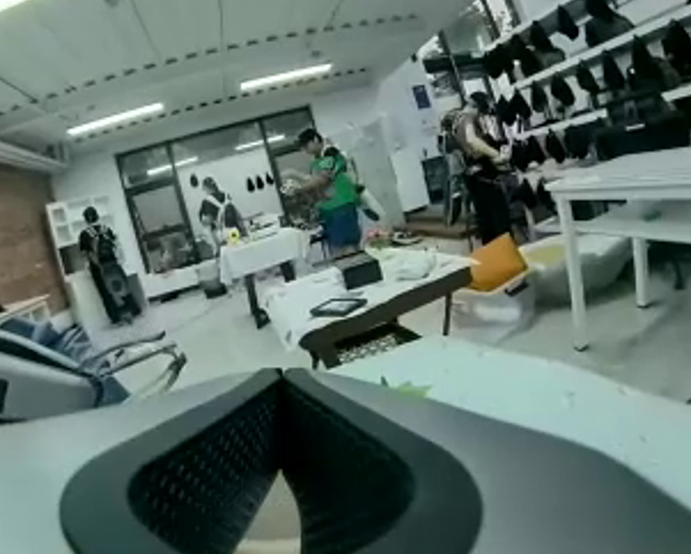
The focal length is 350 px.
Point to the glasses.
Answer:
(134, 355)

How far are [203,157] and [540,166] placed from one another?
13.128 ft

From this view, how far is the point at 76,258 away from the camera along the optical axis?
4.161 meters

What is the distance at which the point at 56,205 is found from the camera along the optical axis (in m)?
3.838

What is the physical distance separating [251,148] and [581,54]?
3.921 m

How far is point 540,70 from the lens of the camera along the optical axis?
231.6 centimetres

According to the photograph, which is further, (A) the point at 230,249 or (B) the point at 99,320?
(B) the point at 99,320

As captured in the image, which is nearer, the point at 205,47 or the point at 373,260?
the point at 373,260

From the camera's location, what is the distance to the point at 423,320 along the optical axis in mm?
2256

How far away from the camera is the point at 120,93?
114.19 inches

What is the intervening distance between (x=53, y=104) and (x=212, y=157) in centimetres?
213.2

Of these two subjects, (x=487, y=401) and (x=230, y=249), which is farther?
(x=230, y=249)

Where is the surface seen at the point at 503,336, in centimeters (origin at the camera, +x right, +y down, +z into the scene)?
(85.1, 33.6, 186.6)

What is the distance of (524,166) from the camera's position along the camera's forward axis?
109.62 inches

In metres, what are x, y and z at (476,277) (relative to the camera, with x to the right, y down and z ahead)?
(0.725, 0.013, 1.927)

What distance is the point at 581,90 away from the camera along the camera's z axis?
6.900ft

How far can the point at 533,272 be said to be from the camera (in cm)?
188.8

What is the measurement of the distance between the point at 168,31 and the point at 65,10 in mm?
1005
